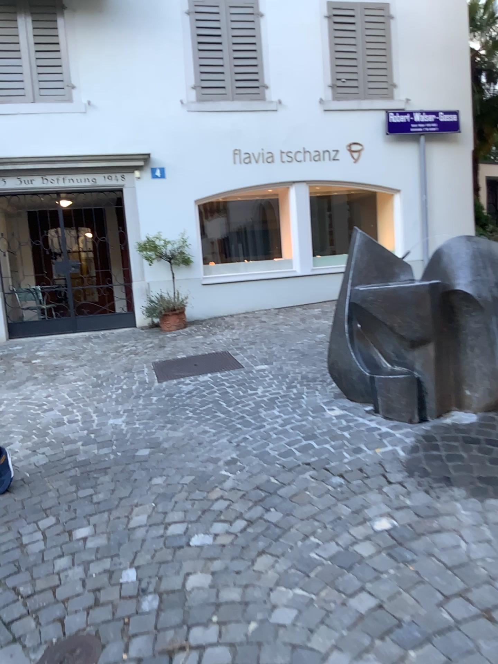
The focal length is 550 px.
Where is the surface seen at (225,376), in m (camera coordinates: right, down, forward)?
(-0.20, 0.46, 4.93)

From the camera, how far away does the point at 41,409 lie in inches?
176

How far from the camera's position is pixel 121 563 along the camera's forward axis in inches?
91.7

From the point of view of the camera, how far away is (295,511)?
2.51m

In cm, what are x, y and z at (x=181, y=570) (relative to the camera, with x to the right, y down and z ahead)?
(-27, 99, 221)

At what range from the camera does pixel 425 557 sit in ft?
6.76

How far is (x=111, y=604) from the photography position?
2076mm

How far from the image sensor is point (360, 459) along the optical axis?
9.49 feet

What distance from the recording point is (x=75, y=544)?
2.53m

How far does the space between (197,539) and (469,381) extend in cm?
189

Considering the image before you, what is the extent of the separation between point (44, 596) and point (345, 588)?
1.19 meters

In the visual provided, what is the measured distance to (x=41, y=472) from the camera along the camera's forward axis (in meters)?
3.35

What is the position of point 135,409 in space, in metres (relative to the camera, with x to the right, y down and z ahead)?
(-0.88, 0.66, 4.29)

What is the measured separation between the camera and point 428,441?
9.64 feet

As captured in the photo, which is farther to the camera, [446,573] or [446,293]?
[446,293]

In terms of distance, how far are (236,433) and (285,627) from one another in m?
1.80

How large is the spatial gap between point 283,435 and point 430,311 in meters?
1.17

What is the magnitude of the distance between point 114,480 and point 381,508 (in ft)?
5.01

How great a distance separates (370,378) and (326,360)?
1.53 ft
